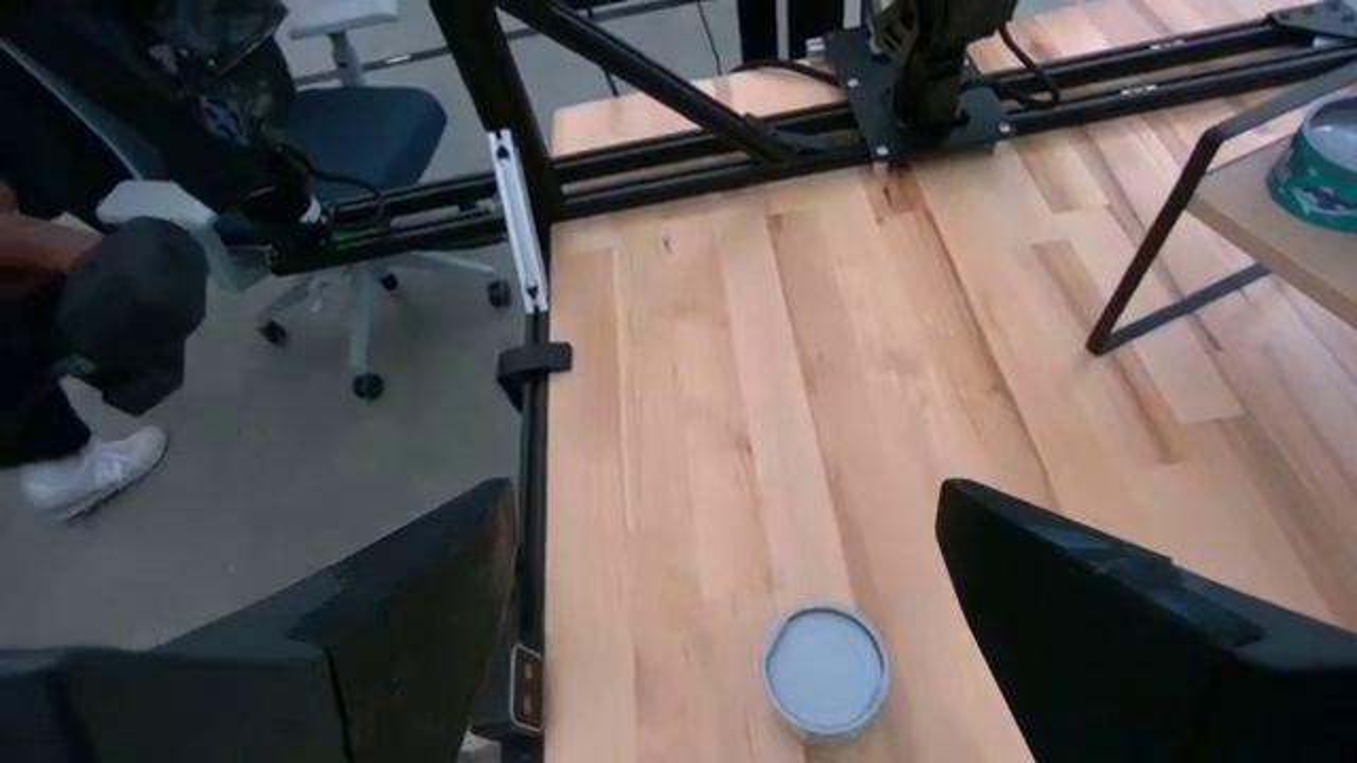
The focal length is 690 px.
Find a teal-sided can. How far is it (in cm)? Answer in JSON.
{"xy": [1311, 179], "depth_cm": 33.3}
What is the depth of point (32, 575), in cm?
155.5
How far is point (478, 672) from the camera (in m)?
0.089
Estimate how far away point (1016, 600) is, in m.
0.088
